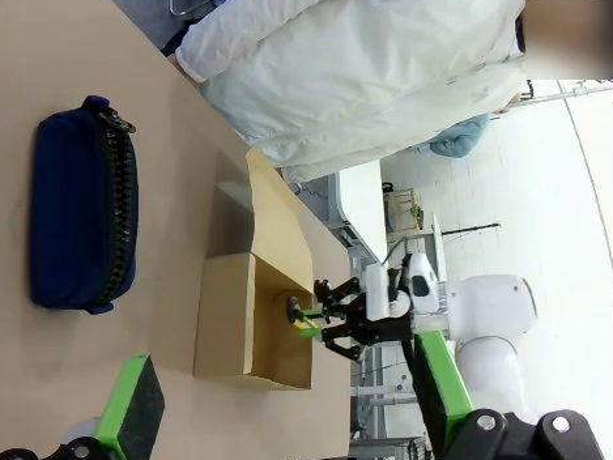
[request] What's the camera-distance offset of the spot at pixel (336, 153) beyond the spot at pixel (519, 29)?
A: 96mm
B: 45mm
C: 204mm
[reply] C
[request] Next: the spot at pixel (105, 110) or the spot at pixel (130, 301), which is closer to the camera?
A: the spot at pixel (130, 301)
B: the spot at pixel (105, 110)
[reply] B
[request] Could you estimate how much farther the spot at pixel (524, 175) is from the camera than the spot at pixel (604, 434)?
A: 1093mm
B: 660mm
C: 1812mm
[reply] A
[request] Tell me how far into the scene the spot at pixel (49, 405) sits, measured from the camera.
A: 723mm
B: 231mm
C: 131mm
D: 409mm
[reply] D
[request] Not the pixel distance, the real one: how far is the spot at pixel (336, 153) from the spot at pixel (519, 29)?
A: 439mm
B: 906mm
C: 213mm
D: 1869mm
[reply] A
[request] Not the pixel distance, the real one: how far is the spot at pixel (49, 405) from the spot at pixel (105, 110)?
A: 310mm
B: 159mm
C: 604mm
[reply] A
